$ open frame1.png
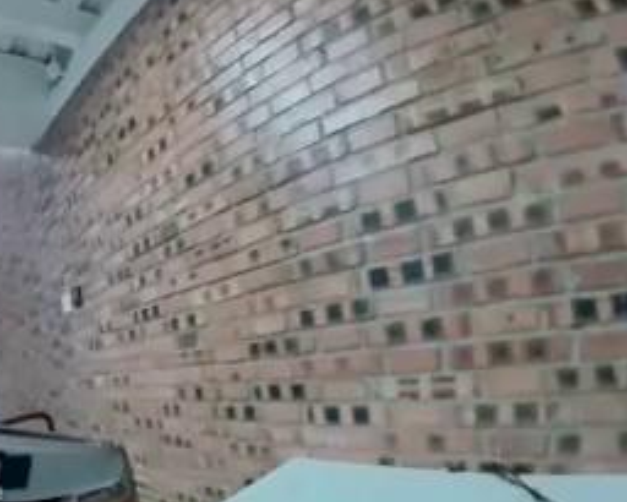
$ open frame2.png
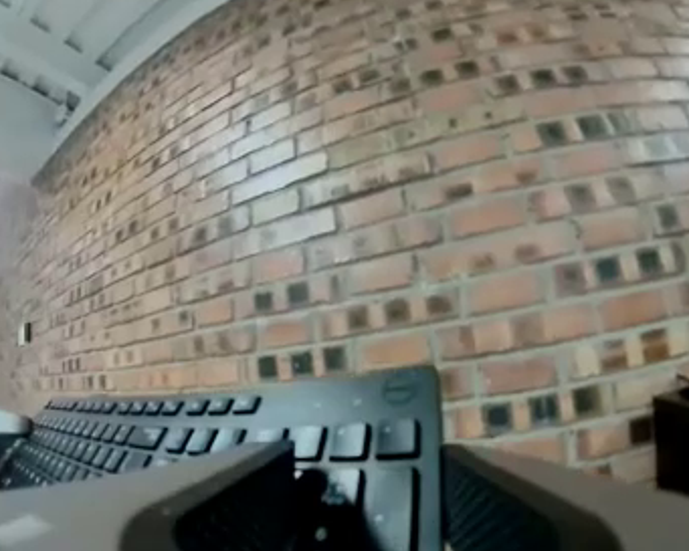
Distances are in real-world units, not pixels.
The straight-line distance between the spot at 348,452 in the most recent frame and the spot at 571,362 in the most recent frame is 0.409 m.
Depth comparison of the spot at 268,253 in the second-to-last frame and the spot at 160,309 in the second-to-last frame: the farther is the spot at 160,309 in the second-to-last frame.
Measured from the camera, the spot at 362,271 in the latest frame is 0.497 m away.
